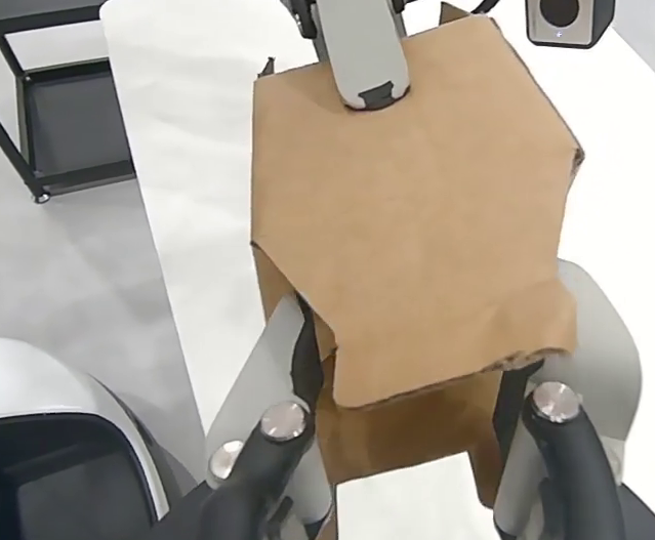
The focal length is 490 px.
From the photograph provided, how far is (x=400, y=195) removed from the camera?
0.130 m

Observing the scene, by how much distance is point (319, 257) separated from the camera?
4.96 inches

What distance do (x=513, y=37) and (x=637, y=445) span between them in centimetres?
47.6

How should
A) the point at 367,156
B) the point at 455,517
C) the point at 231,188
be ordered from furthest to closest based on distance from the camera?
the point at 231,188 → the point at 455,517 → the point at 367,156

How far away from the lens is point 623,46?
0.577 meters

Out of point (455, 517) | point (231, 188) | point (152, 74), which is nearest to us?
point (455, 517)

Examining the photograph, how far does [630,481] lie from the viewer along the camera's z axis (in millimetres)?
308

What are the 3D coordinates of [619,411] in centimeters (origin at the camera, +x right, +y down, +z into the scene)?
(5.1, 2.6, 8.0)

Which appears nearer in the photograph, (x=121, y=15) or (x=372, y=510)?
(x=372, y=510)

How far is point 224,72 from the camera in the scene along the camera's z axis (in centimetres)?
50.2

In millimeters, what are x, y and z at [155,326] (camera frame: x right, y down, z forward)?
(-316, 114, 973)

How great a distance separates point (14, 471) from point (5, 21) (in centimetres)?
64.1

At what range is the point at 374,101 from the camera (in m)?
0.151

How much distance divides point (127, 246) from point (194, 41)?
0.627 m

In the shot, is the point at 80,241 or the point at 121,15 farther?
the point at 80,241

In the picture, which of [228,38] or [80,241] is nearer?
[228,38]

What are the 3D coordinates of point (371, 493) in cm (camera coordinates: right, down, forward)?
(2.4, 14.2, 30.8)

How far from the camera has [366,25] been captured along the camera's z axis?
0.161 meters

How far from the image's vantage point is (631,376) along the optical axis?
81 mm

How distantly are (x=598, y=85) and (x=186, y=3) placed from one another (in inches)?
18.28

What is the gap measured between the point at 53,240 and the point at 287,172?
1.059 meters

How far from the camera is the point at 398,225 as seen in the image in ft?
0.407

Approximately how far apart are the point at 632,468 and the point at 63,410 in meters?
0.545
